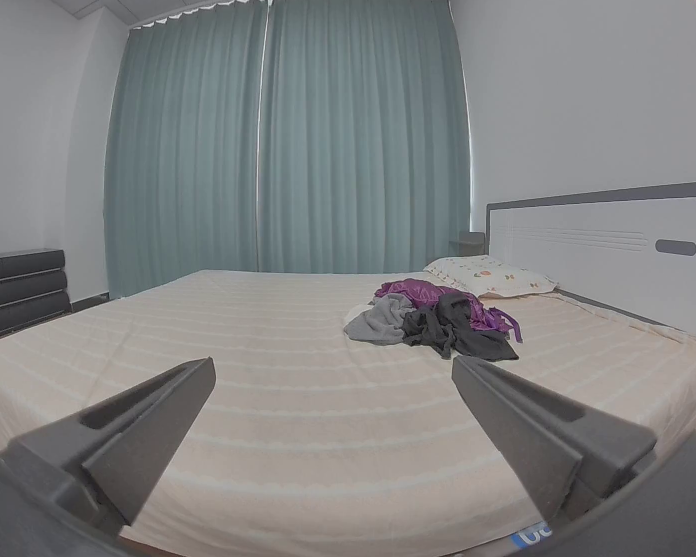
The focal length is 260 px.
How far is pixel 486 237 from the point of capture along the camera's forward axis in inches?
64.66

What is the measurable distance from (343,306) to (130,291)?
226.4 cm

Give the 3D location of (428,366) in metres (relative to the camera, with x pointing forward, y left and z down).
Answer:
(0.587, -0.185, 0.206)

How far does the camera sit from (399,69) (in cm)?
164.9

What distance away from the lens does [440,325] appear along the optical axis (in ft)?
2.324

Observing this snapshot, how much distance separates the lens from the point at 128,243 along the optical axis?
6.266 feet

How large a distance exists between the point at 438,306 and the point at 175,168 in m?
2.226

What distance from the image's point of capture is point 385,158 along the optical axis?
181.1cm

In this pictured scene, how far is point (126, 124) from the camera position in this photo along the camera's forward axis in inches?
65.24

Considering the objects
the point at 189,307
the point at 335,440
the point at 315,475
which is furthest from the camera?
the point at 189,307

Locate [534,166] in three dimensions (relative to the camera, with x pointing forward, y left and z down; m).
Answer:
(1.119, -1.001, -0.553)

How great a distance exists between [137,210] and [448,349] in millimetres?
2563

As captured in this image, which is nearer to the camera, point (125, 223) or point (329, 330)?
point (329, 330)

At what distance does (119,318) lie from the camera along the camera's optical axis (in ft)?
2.309

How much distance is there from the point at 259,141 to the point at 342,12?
139.8cm

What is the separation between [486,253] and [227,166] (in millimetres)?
2032

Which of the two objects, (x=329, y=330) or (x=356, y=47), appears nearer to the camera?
(x=329, y=330)

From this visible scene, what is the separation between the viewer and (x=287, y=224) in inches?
74.80

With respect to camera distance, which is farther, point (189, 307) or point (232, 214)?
point (232, 214)

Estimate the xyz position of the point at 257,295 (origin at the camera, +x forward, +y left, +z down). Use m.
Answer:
(1.116, 0.400, 0.083)

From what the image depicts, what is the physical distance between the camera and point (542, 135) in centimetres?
100.6

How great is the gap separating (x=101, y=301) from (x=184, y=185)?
4.789ft

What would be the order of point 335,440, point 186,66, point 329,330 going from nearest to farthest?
point 335,440, point 329,330, point 186,66
